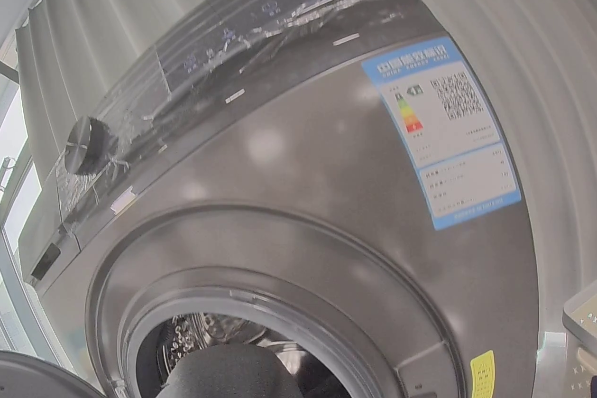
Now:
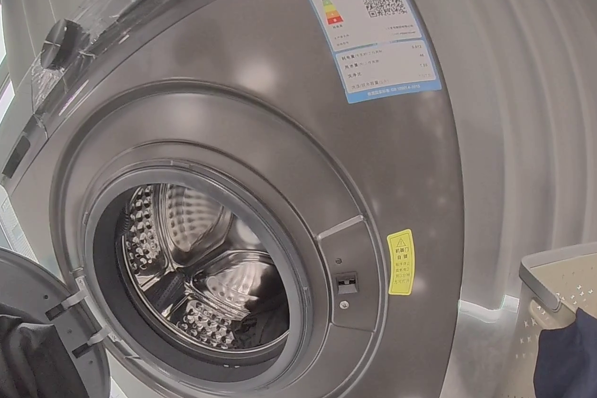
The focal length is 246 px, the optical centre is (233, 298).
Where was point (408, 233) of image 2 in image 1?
[490, 354]
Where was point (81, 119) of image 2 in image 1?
[117, 236]
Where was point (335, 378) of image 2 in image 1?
out of view
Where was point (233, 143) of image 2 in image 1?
[299, 272]
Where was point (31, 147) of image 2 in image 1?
[61, 255]
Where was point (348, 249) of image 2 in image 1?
[428, 374]
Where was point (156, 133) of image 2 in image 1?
[206, 257]
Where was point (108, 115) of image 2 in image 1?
[148, 233]
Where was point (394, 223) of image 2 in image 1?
[476, 345]
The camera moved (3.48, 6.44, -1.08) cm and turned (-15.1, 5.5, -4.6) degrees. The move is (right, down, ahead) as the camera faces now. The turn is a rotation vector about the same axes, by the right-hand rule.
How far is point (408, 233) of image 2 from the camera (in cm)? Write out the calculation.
Match in image 1: (490, 354)
Lens distortion: too large to triangulate
Estimated depth ≈ 15.5 cm
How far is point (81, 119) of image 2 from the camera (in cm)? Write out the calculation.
Match in image 1: (117, 236)
Lens distortion: too large to triangulate
Estimated depth ≈ 19.9 cm
